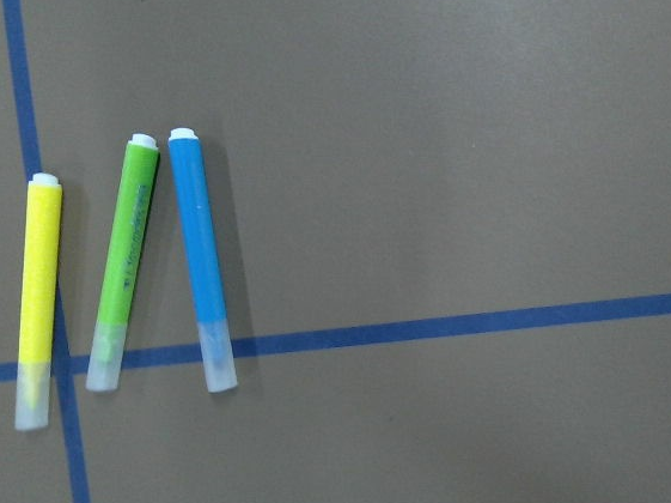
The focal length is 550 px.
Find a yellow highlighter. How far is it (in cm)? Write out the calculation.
Location: (43, 189)
Endpoints: (30, 429), (45, 174)
Apparent span = sqrt((45 - 30)^2 + (429 - 174)^2) = 255 px
Physical span: about 13.8 cm
Depth = focal length * physical span / apparent span = 550 * 13.8 / 255 = 29.8 cm
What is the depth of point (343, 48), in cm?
28.7
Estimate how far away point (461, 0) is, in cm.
28.1
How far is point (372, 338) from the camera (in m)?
0.290
